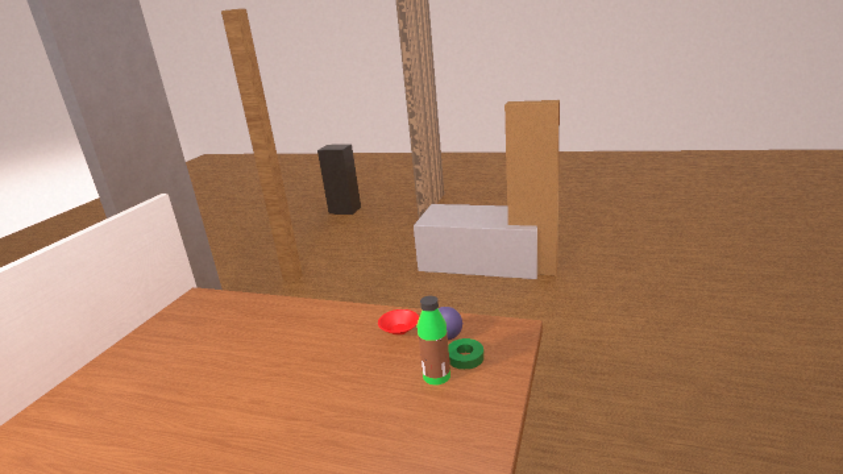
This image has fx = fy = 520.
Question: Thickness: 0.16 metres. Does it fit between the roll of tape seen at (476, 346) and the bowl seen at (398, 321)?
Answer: no

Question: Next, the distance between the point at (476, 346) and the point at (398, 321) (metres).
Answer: 0.20 metres

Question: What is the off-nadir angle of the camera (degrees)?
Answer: 66°

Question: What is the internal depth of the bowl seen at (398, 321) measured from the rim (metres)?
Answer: 0.02 metres

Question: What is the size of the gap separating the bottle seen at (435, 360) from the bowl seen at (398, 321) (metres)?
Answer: 0.10 metres

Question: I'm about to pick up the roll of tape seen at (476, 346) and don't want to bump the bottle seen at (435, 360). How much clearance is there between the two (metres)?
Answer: 0.01 metres

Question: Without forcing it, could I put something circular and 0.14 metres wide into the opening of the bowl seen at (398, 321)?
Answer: no

